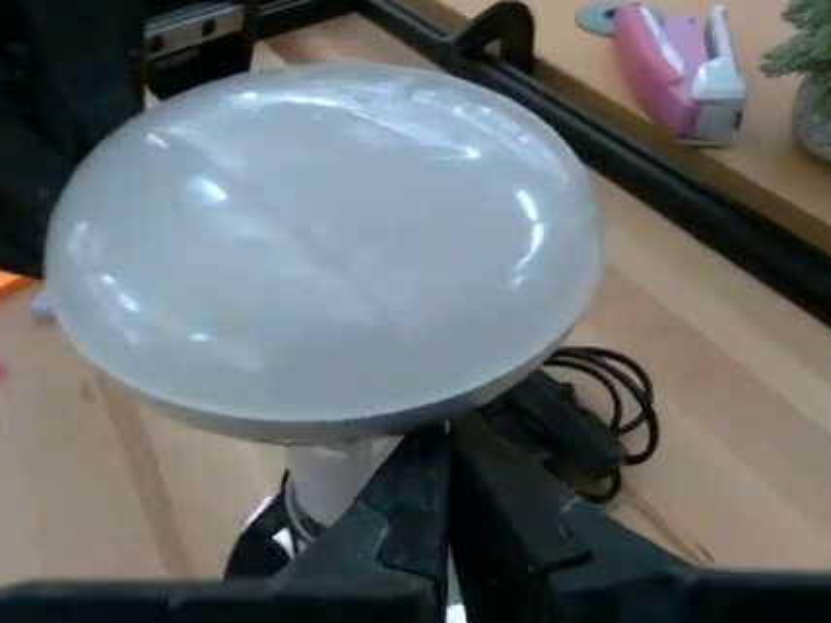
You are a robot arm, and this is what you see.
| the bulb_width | 90mm. |
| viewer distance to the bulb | 95mm. |
